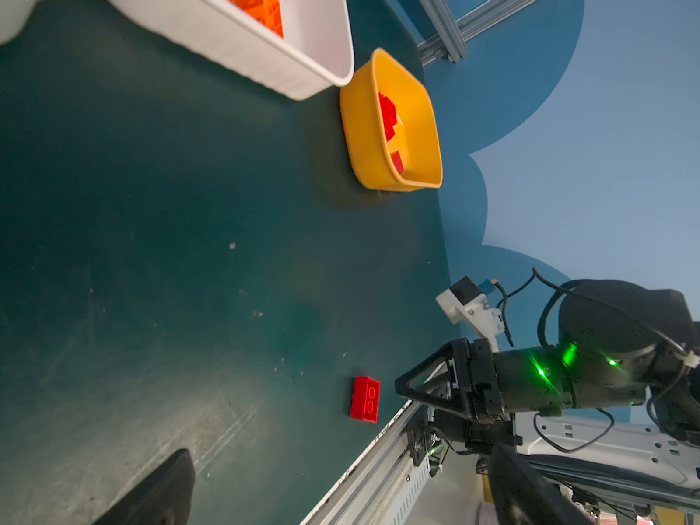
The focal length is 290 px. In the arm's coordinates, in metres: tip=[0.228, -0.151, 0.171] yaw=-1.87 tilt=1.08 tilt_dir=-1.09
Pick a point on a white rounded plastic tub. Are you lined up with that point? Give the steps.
White rounded plastic tub: at (304, 62)
Spot straight below the gripper: (144, 395)
Error right in the picture ≈ 0.073 m
Error up in the picture ≈ 0.257 m
Picture right, in the arm's axes = (cos(yaw), sin(yaw)) = (cos(-1.87), sin(-1.87)) = (-0.295, -0.956)
Picture up, in the arm's axes = (-sin(yaw), cos(yaw)) = (0.956, -0.295)
Move = error right * picture right + error up * picture up = 0.073 * (-0.295, -0.956) + 0.257 * (0.956, -0.295) = (0.224, -0.146) m
Target = tip + move = (0.228, -0.151) + (0.224, -0.146) = (0.452, -0.297) m
Distance to move = sqrt(0.224^2 + (-0.146)^2) = 0.267 m
Lined up (within 0.02 m)? 0.267 >= 0.02, so no
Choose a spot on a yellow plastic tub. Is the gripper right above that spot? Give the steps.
Yellow plastic tub: at (362, 113)
Spot straight below the gripper: (144, 395)
Error right in the picture ≈ 0.198 m
Error up in the picture ≈ 0.299 m
Picture right, in the arm's axes = (cos(yaw), sin(yaw)) = (cos(-1.87), sin(-1.87)) = (-0.295, -0.956)
Picture up, in the arm's axes = (-sin(yaw), cos(yaw)) = (0.956, -0.295)
Move = error right * picture right + error up * picture up = 0.198 * (-0.295, -0.956) + 0.299 * (0.956, -0.295) = (0.227, -0.277) m
Target = tip + move = (0.228, -0.151) + (0.227, -0.277) = (0.455, -0.428) m
Distance to move = sqrt(0.227^2 + (-0.277)^2) = 0.358 m
Lined up (within 0.02 m)? 0.358 >= 0.02, so no
